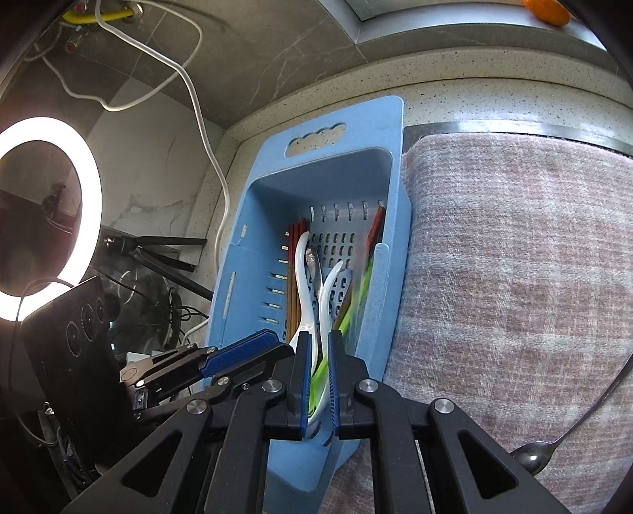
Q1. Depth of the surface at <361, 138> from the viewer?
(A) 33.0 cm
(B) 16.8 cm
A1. (B) 16.8 cm

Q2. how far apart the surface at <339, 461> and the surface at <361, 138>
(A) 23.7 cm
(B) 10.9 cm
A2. (A) 23.7 cm

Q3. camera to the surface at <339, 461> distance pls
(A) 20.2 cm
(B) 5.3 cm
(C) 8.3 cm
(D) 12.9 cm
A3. (D) 12.9 cm

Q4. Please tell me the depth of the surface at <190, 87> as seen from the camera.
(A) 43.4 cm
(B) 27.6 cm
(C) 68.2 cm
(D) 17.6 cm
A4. (D) 17.6 cm

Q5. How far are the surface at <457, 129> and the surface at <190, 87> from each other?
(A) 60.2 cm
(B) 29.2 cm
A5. (B) 29.2 cm

